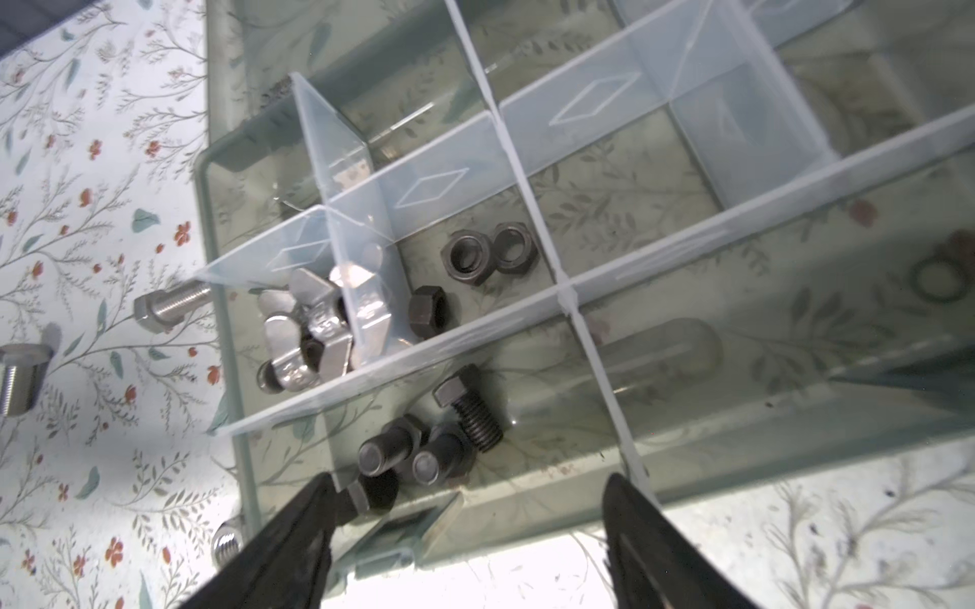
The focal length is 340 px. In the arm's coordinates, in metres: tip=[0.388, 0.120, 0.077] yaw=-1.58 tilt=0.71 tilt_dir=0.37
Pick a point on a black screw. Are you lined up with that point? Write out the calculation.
Black screw: pixel (455, 394)
Where the gripper would land if it went straight down: (510, 440)
Gap right in the image ≈ -0.018 m
Gap up in the image ≈ 0.021 m
Image right, in the arm's axes = (cos(yaw), sin(yaw)) = (cos(-1.58), sin(-1.58)) = (-0.009, -1.000)
Image up, in the arm's axes = (-sin(yaw), cos(yaw)) = (1.000, -0.009)
Move = gap right × image right + gap up × image up = -0.018 × (-0.009, -1.000) + 0.021 × (1.000, -0.009) = (0.021, 0.018) m
Target = tip + move = (0.388, 0.120) + (0.021, 0.018) = (0.409, 0.138) m
Length of the move = √(0.021² + 0.018²) = 0.028 m
Lined up (within 0.02 m)? 0.028 ≥ 0.02, so no
